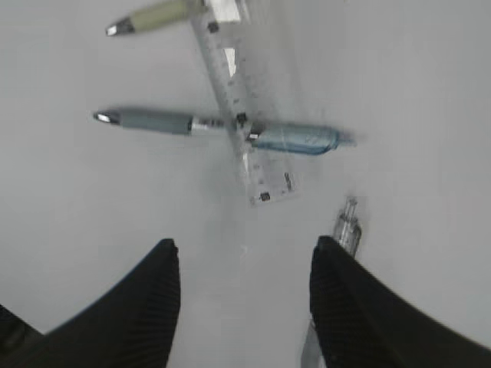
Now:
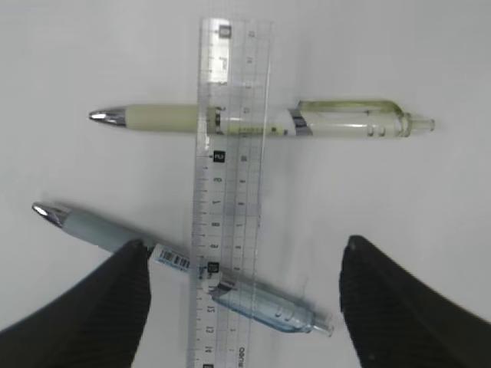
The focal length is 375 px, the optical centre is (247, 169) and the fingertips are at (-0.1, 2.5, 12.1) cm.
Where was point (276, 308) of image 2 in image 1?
[304, 136]
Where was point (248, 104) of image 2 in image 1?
out of view
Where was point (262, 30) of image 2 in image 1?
out of view
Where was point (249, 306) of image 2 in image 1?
[280, 140]
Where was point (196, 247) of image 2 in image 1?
[223, 105]
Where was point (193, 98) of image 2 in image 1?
out of view
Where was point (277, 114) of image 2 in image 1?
out of view
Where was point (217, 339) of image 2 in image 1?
[264, 172]
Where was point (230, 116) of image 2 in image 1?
out of view
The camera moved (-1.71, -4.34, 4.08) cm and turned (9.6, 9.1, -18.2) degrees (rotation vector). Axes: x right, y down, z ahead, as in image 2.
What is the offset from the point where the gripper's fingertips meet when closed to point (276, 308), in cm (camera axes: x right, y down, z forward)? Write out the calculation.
Same point in image 1: (304, 136)
Lens distortion: small
With the camera's turn undone = (304, 136) rotated by (-9.6, -9.1, 18.2) degrees = (242, 208)
Shift in y = 208 - 308 = -100 px
Pixels from centre = 208 - 169 = 39 px
Depth = (focal length * move down - pixels from centre * move ahead) / shift = (375 * (-4.34) - 39 * 4.08) / (-100) = (-1627.5 - 159.12) / (-100) = -1786.62 / (-100) = 17.9 cm
Right of the camera = (x - centre x) * depth / focal length = (276 - 247) * 17.9 / 375 = 1.4 cm
Down from the camera = (y - centre y) * depth / focal length = (308 - 169) * 17.9 / 375 = 6.6 cm
From the fingertips = (right, down, depth) - fingertips = (1.4, 6.6, 17.9) - (-0.1, 2.5, 12.1) = (1.5, 4.1, 5.8) cm
Between the fingers? no
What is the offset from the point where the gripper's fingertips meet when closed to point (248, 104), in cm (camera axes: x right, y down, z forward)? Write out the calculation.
Same point in image 1: out of view, so can't triangulate
Depth by eye ~ 15.9 cm
Right of the camera = (x - centre x) * depth / focal length = (248 - 247) * 15.9 / 375 = 0.0 cm
Down from the camera = (y - centre y) * depth / focal length = (104 - 169) * 15.9 / 375 = -2.8 cm
From the fingertips = (right, down, depth) - fingertips = (0.0, -2.8, 15.9) - (-0.1, 2.5, 12.1) = (0.1, -5.3, 3.8) cm
Between the fingers? no
